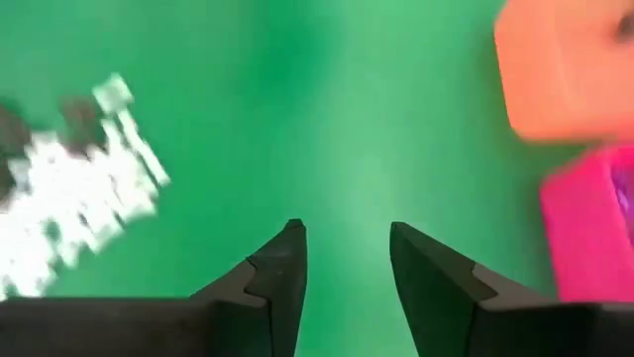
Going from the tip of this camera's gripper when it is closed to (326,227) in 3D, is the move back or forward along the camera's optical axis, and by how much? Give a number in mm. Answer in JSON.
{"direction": "forward", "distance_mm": 140}

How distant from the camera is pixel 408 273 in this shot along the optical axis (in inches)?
3.47

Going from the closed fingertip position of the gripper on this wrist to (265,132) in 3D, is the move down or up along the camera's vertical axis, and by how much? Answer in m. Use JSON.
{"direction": "up", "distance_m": 0.057}

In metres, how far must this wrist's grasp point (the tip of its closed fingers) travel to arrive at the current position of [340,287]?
0.144

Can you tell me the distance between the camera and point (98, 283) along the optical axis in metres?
0.229

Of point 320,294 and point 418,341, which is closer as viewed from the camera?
point 418,341

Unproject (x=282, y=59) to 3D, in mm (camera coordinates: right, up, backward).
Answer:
(-30, 105, -281)

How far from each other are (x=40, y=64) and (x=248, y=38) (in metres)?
0.165

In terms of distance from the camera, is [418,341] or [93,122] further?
[93,122]

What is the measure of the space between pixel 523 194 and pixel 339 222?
152mm

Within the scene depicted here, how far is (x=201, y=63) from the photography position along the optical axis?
26.4 cm

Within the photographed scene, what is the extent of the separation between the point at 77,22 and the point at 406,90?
281mm

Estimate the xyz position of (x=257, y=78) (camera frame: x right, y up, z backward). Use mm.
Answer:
(-52, 86, -275)

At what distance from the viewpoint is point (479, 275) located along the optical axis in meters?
0.067

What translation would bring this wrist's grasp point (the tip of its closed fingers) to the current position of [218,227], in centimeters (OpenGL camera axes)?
(-8.6, -1.8, -13.5)

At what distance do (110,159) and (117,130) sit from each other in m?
0.023

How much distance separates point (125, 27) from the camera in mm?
264

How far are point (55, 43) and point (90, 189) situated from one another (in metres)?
0.127

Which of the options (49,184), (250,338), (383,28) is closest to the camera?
(250,338)

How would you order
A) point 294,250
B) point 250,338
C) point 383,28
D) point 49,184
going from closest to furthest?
point 250,338 → point 294,250 → point 49,184 → point 383,28

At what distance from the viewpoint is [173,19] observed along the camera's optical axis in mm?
270

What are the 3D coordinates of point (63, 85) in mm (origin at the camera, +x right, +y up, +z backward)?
(-200, 74, -250)

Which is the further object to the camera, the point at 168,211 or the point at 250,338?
the point at 168,211

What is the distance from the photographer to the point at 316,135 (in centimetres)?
26.6

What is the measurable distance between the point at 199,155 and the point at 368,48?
174mm

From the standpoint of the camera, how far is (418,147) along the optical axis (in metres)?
0.269

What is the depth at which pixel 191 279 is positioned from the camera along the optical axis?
23.5cm
